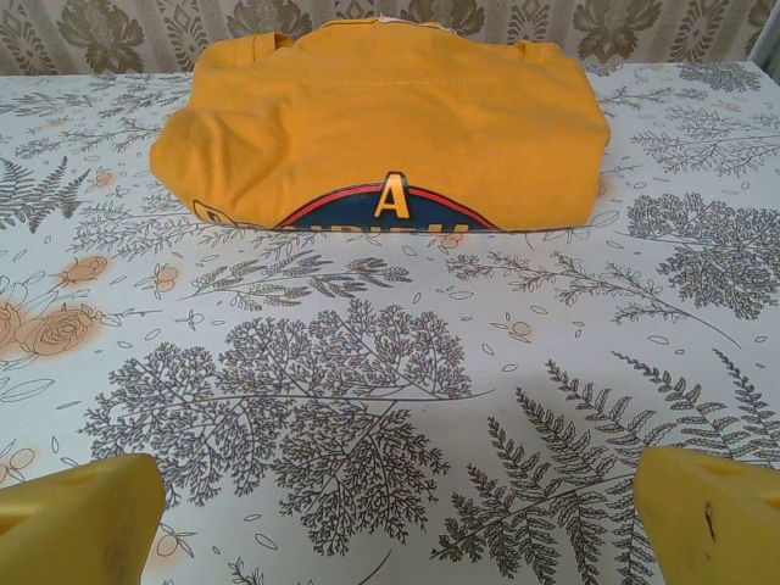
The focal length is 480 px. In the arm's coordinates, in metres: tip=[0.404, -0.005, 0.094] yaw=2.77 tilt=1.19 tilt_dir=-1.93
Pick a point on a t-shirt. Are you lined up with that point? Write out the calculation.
T-shirt: at (379, 128)
Where the gripper would land if it went straight down: (406, 571)
Error right in the image ≈ -0.007 m
Error up in the image ≈ 0.181 m
Image right, in the arm's axes = (cos(yaw), sin(yaw)) = (cos(2.77), sin(2.77)) = (-0.932, 0.363)
Image up, in the arm's axes = (-sin(yaw), cos(yaw)) = (-0.363, -0.932)
Move = error right · image right + error up · image up = -0.007 · (-0.932, 0.363) + 0.181 · (-0.363, -0.932) = (-0.059, -0.171) m
Target = tip + move = (0.404, -0.005) + (-0.059, -0.171) = (0.345, -0.176) m
Length of the move = √((-0.059)² + (-0.171)²) = 0.181 m
Lined up (within 0.02 m)? 0.181 ≥ 0.02, so no
